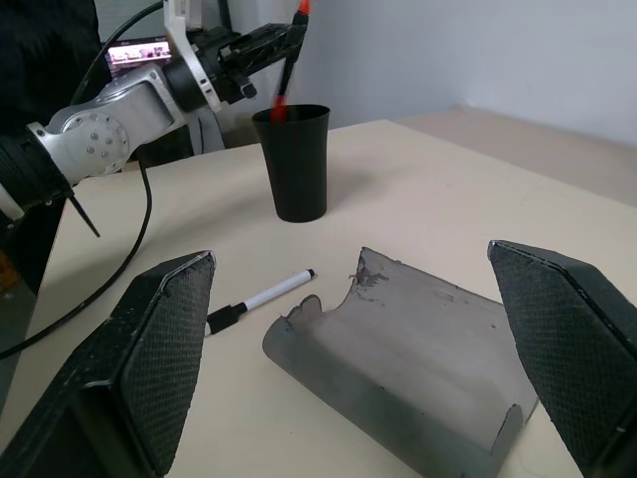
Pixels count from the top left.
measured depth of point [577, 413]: 69 mm
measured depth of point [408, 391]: 241 mm
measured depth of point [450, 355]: 264 mm
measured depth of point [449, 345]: 272 mm
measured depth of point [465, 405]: 230 mm
